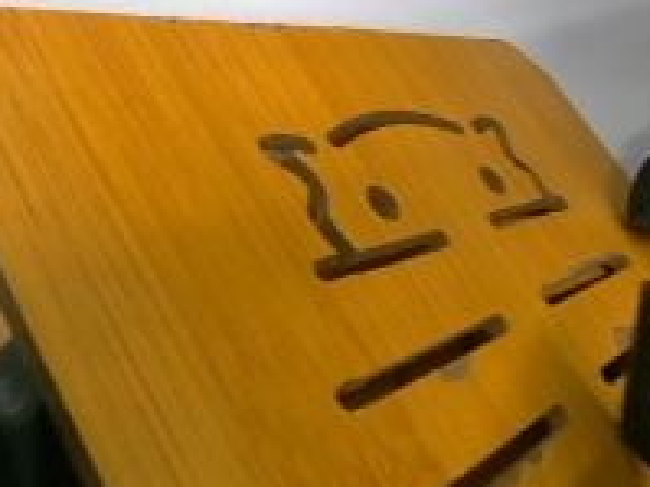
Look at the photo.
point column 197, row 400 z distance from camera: 69 mm.
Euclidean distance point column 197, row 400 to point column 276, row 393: 9 mm.
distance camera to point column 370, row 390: 82 mm.
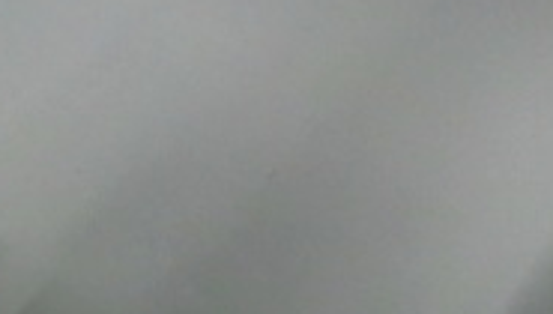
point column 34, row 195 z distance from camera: 108 mm.
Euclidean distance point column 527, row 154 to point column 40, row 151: 86 mm.
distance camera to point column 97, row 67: 122 mm.
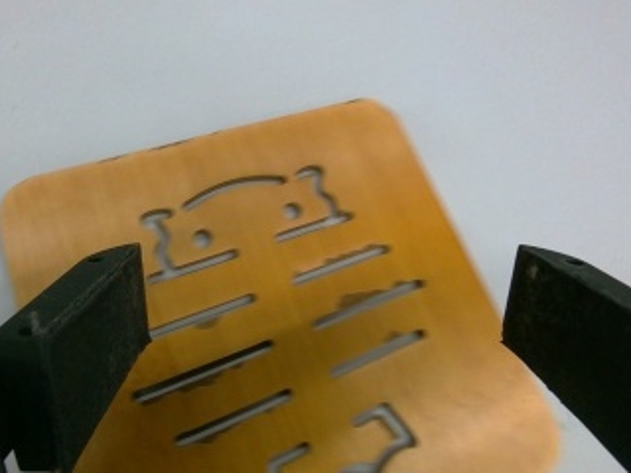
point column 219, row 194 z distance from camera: 140 mm.
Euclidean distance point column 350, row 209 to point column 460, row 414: 75 mm.
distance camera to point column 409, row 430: 131 mm.
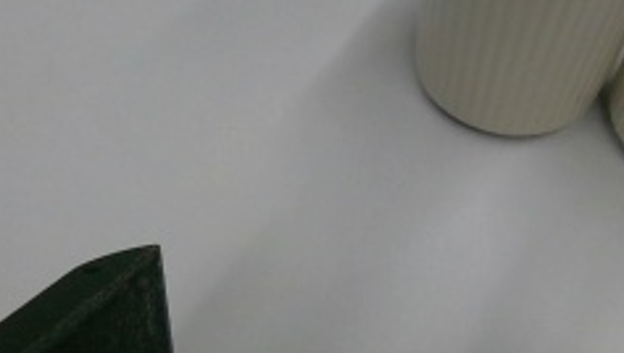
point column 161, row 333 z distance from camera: 84 mm.
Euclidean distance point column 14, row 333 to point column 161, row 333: 22 mm.
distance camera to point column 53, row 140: 263 mm.
